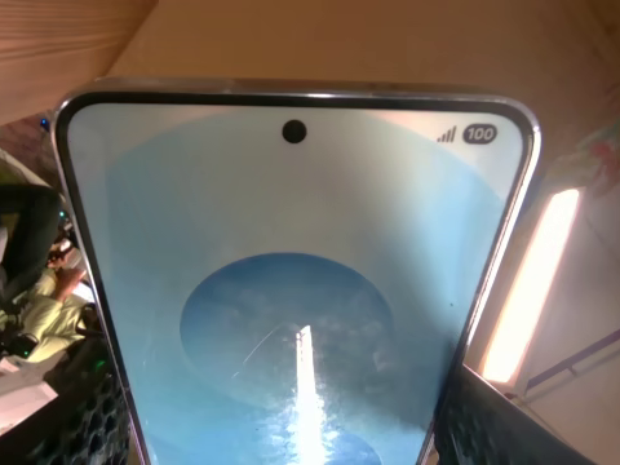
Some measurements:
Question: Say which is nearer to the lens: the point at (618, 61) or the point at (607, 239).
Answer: the point at (618, 61)

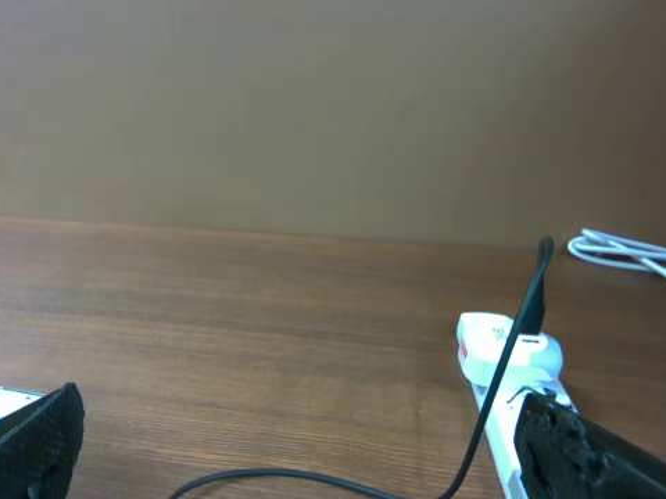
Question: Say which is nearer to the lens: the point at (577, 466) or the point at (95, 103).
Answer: the point at (577, 466)

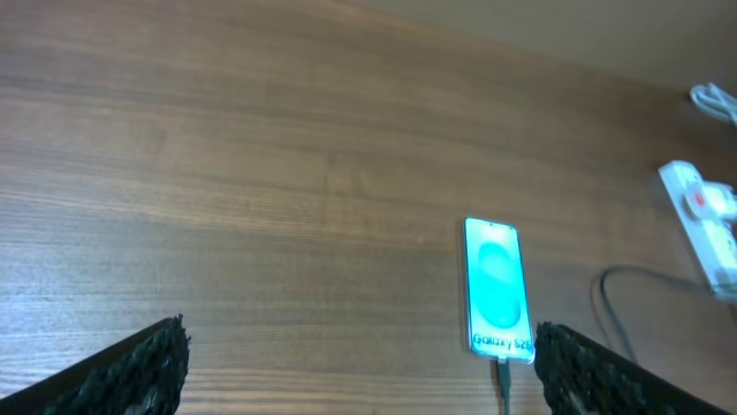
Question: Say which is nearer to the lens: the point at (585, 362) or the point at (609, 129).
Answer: the point at (585, 362)

